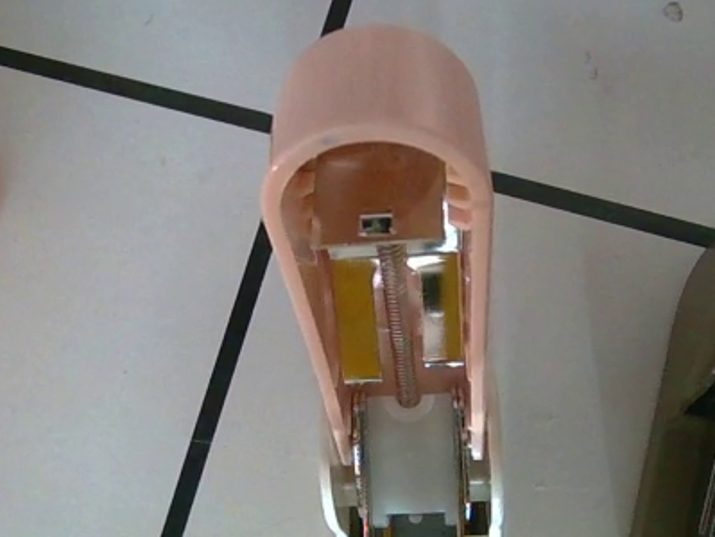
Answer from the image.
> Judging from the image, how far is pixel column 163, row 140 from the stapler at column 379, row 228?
My estimate is 8.3 cm.
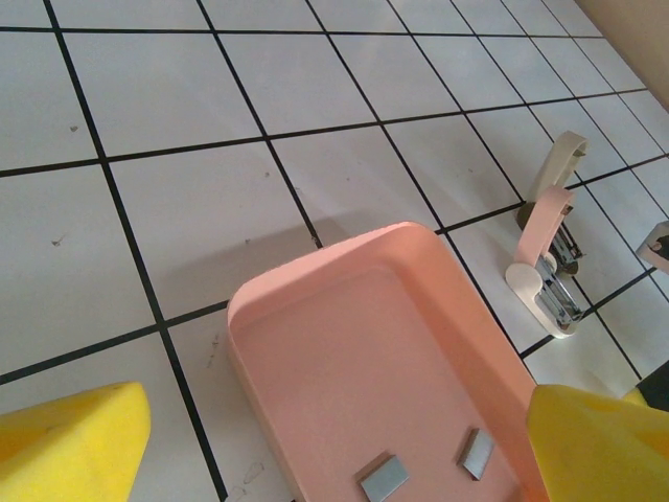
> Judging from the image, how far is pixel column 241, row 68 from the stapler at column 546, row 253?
My estimate is 25.5 cm.
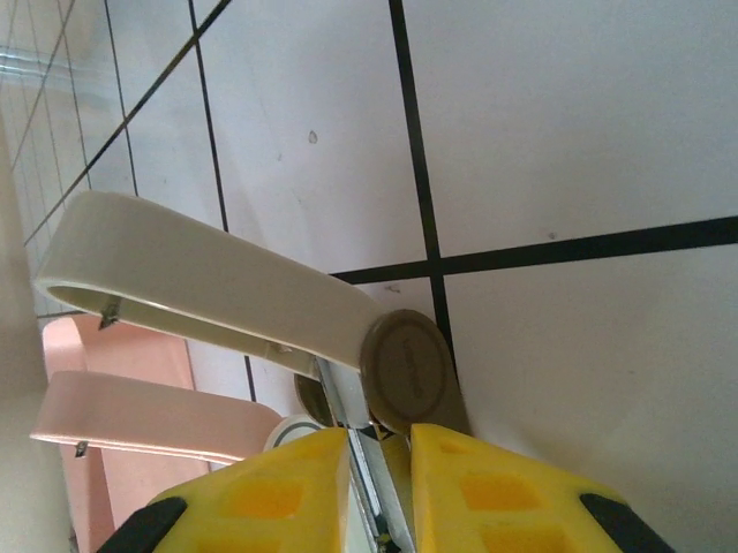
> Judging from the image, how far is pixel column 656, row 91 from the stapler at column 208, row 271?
My estimate is 7.5 cm.
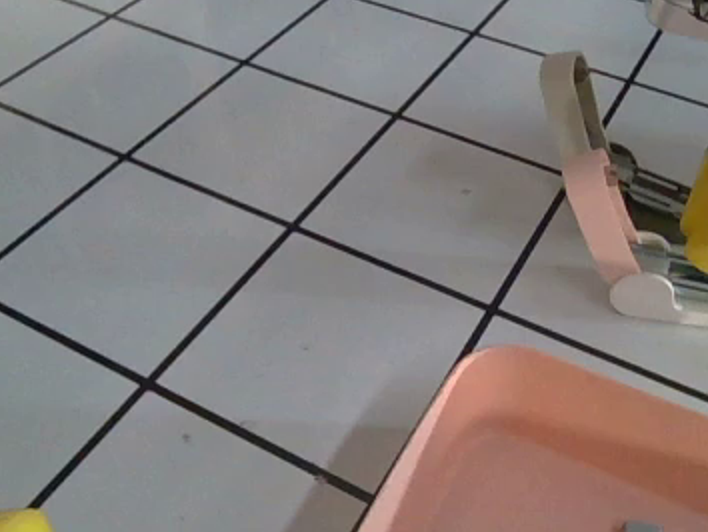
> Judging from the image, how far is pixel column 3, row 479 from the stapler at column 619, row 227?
My estimate is 24.1 cm.
